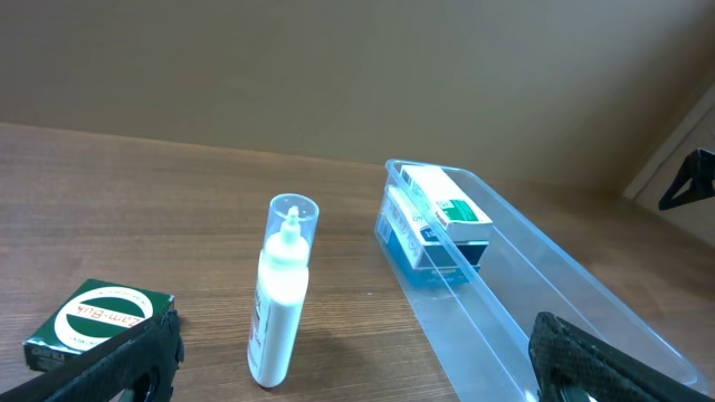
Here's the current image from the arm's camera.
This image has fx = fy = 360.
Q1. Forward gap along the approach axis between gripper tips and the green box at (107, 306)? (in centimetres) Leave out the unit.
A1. 12.5

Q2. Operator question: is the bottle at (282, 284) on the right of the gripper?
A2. no

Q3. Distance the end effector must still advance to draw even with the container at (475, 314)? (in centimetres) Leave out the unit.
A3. 13.8

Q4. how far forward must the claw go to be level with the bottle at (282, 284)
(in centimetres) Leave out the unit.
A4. 10.1

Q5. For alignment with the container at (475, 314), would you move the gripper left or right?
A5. right

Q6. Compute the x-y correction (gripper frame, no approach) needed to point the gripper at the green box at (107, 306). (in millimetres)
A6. 178 left, 107 down

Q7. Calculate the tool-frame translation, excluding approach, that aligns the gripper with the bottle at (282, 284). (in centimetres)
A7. 4.5 left, 6.6 down

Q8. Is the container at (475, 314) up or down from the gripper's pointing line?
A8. down

